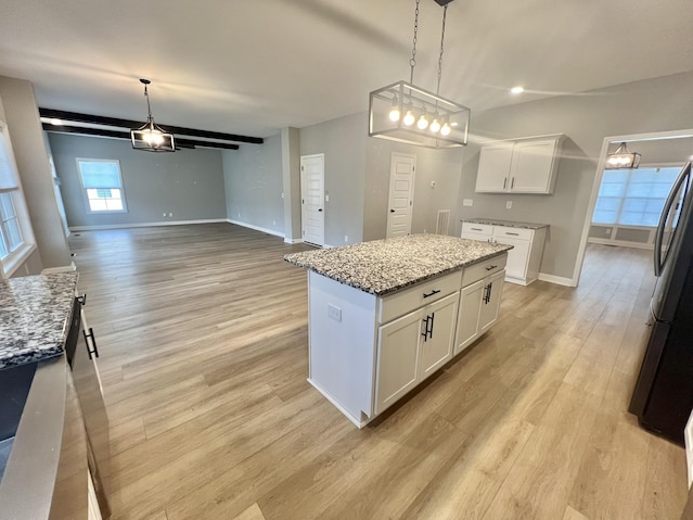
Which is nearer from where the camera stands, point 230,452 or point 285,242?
point 230,452

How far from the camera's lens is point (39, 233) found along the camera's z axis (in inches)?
158

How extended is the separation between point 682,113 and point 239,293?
5.62m

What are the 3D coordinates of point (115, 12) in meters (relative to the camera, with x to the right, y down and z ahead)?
(-1.85, -1.98, 2.27)

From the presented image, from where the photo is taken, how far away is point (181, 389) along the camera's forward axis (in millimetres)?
2011

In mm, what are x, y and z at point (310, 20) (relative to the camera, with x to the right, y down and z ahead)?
(-298, -1988, 2354)

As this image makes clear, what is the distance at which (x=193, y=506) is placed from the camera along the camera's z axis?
129cm

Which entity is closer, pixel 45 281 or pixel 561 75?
pixel 45 281

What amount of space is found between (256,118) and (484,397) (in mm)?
6040

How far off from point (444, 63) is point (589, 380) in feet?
10.8

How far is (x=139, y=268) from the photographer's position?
4.73m

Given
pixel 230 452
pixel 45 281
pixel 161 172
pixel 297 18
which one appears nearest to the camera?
pixel 45 281

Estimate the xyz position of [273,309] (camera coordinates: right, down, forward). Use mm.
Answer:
(-836, 572, 3267)

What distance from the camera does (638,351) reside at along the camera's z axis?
258 centimetres

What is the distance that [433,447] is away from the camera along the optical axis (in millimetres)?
1607

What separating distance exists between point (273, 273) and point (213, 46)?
297 centimetres

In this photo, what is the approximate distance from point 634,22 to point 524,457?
3321 millimetres

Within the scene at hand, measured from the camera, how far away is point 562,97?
3.97 m

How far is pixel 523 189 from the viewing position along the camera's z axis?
14.1 feet

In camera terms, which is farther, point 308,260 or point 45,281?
point 308,260

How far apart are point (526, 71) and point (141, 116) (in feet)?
22.3

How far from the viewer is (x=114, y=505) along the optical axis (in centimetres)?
128

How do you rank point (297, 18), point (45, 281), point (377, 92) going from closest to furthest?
point (45, 281)
point (377, 92)
point (297, 18)
